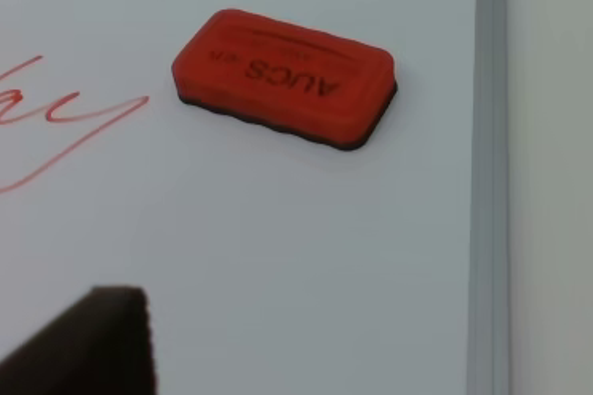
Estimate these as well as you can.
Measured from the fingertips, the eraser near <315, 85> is 34cm away.
